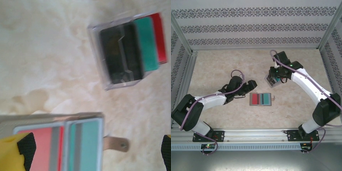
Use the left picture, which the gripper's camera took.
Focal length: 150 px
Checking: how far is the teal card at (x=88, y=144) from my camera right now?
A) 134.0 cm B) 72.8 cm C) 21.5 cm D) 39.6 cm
C) 21.5 cm
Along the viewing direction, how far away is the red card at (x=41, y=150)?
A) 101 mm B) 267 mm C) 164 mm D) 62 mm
C) 164 mm
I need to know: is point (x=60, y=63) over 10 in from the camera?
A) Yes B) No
B) No
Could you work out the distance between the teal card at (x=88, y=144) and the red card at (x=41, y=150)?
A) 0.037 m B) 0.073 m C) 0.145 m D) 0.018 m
B) 0.073 m
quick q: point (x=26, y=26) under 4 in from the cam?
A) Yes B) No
B) No
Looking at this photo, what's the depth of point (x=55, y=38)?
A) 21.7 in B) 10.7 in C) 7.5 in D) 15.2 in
C) 7.5 in
